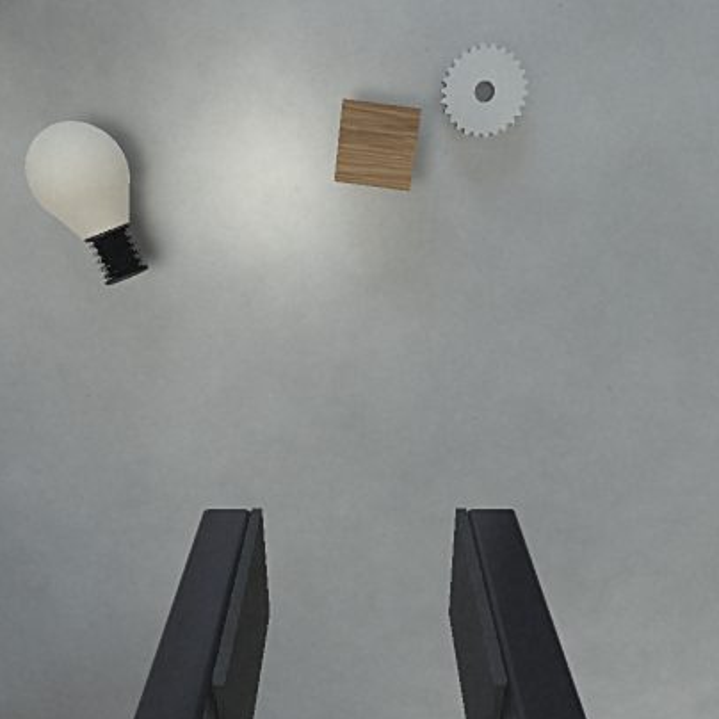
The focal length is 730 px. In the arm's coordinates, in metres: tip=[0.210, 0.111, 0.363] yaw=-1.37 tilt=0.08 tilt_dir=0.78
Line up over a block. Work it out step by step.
Block: pixel (376, 145)
Where the gripper would land: (382, 256)
Offset right in the picture: about -0.002 m
Offset up in the picture: about 0.061 m
Picture right, in the arm's axes = (cos(yaw), sin(yaw)) = (cos(-1.37), sin(-1.37)) = (0.199, -0.980)
Picture up, in the arm's axes = (-sin(yaw), cos(yaw)) = (0.980, 0.199)
Move = offset right * picture right + offset up * picture up = -0.002 * (0.199, -0.980) + 0.061 * (0.980, 0.199) = (0.059, 0.014) m
New position = tip + move = (0.210, 0.111) + (0.059, 0.014) = (0.269, 0.125) m
Distance to move = sqrt(0.059^2 + 0.014^2) = 0.061 m
Lined up already (within 0.02 m)? 0.061 >= 0.02, so no
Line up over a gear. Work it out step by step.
Gear: pixel (499, 82)
Where the gripper would land: (382, 256)
Offset right in the picture: about 0.058 m
Offset up in the picture: about 0.088 m
Picture right, in the arm's axes = (cos(yaw), sin(yaw)) = (cos(-1.37), sin(-1.37)) = (0.199, -0.980)
Picture up, in the arm's axes = (-sin(yaw), cos(yaw)) = (0.980, 0.199)
Move = offset right * picture right + offset up * picture up = 0.058 * (0.199, -0.980) + 0.088 * (0.980, 0.199) = (0.098, -0.039) m
New position = tip + move = (0.210, 0.111) + (0.098, -0.039) = (0.308, 0.072) m
Distance to move = sqrt(0.098^2 + (-0.039)^2) = 0.105 m
Lined up already (within 0.02 m)? 0.105 >= 0.02, so no
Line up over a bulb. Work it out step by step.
Bulb: pixel (86, 191)
Where the gripper would land: (382, 256)
Offset right in the picture: about -0.145 m
Offset up in the picture: about 0.040 m
Picture right, in the arm's axes = (cos(yaw), sin(yaw)) = (cos(-1.37), sin(-1.37)) = (0.199, -0.980)
Picture up, in the arm's axes = (-sin(yaw), cos(yaw)) = (0.980, 0.199)
Move = offset right * picture right + offset up * picture up = -0.145 * (0.199, -0.980) + 0.040 * (0.980, 0.199) = (0.010, 0.150) m
New position = tip + move = (0.210, 0.111) + (0.010, 0.150) = (0.220, 0.261) m
Distance to move = sqrt(0.010^2 + 0.150^2) = 0.150 m
Lined up already (within 0.02 m)? 0.150 >= 0.02, so no
